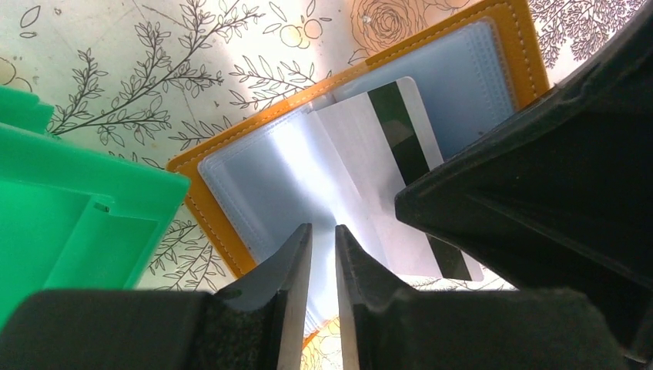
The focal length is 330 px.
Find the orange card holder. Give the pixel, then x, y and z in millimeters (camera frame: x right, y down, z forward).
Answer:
[204,196], at (-48, 3, 129)

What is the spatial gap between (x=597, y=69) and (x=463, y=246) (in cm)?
6.7

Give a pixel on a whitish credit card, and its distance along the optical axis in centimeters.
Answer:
(370, 169), 14.3 centimeters

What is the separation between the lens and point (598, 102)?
2.55 inches

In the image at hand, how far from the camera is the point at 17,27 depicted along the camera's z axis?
0.113 metres

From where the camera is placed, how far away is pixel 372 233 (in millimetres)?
159

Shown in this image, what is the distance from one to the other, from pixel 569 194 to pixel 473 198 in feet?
0.083

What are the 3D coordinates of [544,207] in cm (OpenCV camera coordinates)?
(5.9, 0.5, 9.0)

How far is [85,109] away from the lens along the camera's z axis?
123mm

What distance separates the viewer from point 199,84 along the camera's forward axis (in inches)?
5.25

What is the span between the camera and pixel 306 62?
0.145 m

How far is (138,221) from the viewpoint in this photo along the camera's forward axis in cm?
9.8

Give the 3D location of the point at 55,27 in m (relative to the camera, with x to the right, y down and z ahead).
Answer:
(-0.097, -0.057, 0.116)

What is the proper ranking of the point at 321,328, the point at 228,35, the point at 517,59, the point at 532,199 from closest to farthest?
1. the point at 532,199
2. the point at 517,59
3. the point at 228,35
4. the point at 321,328

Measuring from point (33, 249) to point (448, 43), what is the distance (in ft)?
0.551

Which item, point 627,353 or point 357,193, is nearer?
point 627,353

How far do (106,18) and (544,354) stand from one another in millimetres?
157

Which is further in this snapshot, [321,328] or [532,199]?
[321,328]

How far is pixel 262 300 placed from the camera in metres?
0.069
